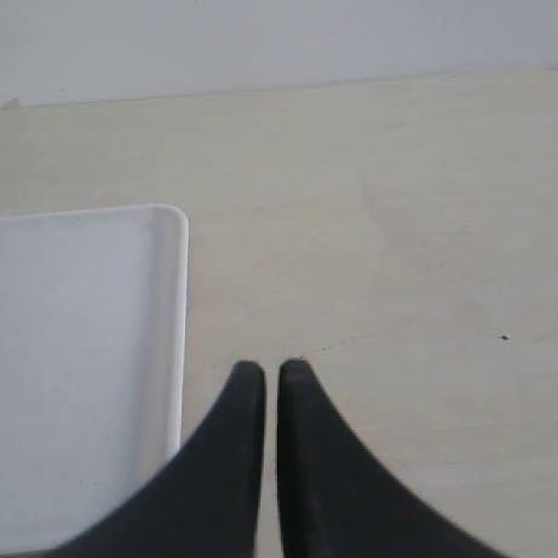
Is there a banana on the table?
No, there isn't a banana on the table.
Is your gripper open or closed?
It is closed, or very nearly so.
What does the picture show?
A shallow, pale grey tray sits at the left on a light wooden surface, with the dark fingers of your gripper at the bottom and a pale wall behind.
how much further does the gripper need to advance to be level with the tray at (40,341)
around 21.7 cm
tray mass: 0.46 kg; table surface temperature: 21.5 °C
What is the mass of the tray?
0.46 kg
